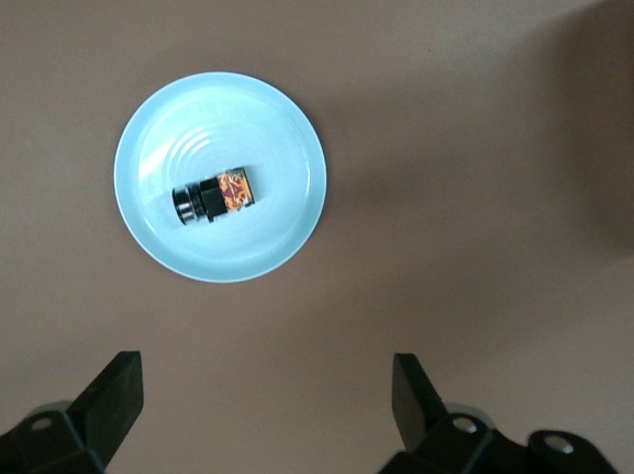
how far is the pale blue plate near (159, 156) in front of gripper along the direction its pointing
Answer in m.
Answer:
0.223 m
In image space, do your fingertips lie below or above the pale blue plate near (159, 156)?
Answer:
below
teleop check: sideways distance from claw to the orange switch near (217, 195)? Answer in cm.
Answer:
left 5.7 cm
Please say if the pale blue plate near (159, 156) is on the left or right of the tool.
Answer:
left
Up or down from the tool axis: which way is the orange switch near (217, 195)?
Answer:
up
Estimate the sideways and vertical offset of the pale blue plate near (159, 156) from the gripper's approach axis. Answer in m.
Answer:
left 0.110 m, up 0.096 m
